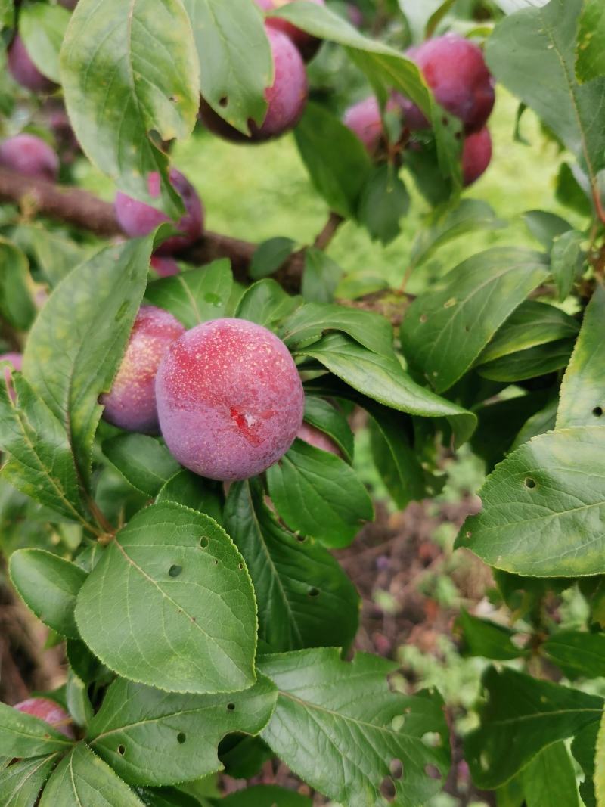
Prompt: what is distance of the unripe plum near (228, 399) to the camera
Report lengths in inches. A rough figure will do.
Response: Maybe 10 in.

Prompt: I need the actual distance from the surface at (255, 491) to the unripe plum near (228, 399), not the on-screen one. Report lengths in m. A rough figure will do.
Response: approx 0.05 m

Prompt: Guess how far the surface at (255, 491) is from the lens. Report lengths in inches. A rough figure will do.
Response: The camera is 12 in from the surface at (255, 491).

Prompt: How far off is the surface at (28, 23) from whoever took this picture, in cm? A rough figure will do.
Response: 35 cm.

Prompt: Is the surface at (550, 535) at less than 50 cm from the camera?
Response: Yes.

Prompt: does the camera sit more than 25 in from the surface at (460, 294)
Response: No.

